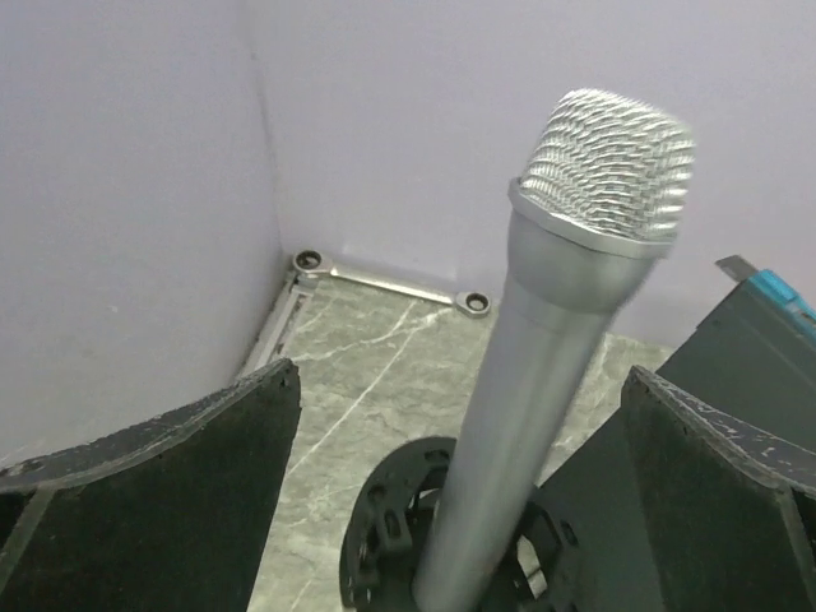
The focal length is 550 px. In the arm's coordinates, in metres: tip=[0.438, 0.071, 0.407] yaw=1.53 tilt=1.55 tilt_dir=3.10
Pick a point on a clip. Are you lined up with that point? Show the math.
Clip: pixel (384, 542)
Going straight down, the gripper lands at: (428, 496)
Gap right in the picture ~ -0.015 m
Gap up in the picture ~ -0.017 m
Picture right, in the arm's axes = (cos(yaw), sin(yaw)) = (cos(1.53), sin(1.53)) = (0.041, 0.999)
Picture up, in the arm's axes = (-sin(yaw), cos(yaw)) = (-0.999, 0.041)
Move = gap right * picture right + gap up * picture up = -0.015 * (0.041, 0.999) + (-0.017) * (-0.999, 0.041) = (0.016, -0.016) m
Target = tip + move = (0.438, 0.071) + (0.016, -0.016) = (0.454, 0.055) m
Distance to move = sqrt(0.016**2 + (-0.016)**2) = 0.023 m
Lined up (within 0.02 m)? 0.023 >= 0.02, so no
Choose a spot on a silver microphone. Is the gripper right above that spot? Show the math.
Silver microphone: pixel (543, 344)
Going straight down, the gripper lands at: (428, 496)
Gap right in the picture ~ 0.025 m
Gap up in the picture ~ 0.017 m
Picture right, in the arm's axes = (cos(yaw), sin(yaw)) = (cos(1.53), sin(1.53)) = (0.041, 0.999)
Picture up, in the arm's axes = (-sin(yaw), cos(yaw)) = (-0.999, 0.041)
Move = gap right * picture right + gap up * picture up = 0.025 * (0.041, 0.999) + 0.017 * (-0.999, 0.041) = (-0.016, 0.026) m
Target = tip + move = (0.438, 0.071) + (-0.016, 0.026) = (0.422, 0.097) m
Distance to move = sqrt((-0.016)**2 + 0.026**2) = 0.031 m
Lined up (within 0.02 m)? 0.031 >= 0.02, so no
